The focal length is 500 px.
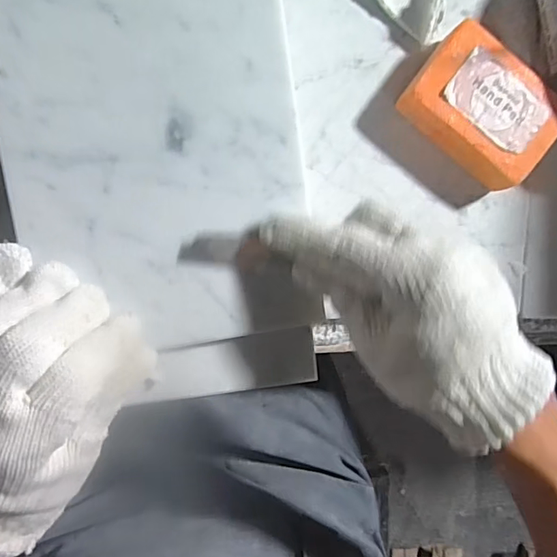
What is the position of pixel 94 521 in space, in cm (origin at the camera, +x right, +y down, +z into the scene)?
(-13.7, 18.0, 34.5)

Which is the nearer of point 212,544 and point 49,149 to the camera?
point 49,149

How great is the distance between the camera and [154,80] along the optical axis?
25.7 centimetres

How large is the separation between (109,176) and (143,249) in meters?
0.04

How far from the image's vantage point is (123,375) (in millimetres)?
238

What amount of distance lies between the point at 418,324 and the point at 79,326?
6.09 inches

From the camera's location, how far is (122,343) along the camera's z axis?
9.13 inches

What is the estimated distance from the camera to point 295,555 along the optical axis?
1.072 feet

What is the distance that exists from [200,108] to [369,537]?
1.169 feet

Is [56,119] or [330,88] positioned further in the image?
[330,88]

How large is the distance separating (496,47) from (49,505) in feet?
1.20

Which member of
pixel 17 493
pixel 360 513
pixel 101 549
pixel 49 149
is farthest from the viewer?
pixel 360 513

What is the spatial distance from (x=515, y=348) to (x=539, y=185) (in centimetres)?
17.4

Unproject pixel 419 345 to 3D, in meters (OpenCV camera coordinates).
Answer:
(0.062, 0.031, 0.232)

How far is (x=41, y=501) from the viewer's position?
222 mm

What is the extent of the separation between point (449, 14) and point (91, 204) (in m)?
0.27

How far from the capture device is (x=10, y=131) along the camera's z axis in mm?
244

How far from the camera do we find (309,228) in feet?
0.80

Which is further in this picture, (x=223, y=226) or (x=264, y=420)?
(x=264, y=420)

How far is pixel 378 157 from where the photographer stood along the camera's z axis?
35.3 cm

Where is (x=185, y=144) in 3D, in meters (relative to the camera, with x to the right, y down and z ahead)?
(-0.049, -0.067, 0.259)

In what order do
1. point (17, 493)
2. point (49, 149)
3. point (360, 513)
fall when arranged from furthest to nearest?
point (360, 513) > point (49, 149) > point (17, 493)

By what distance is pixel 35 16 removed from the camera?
245 mm
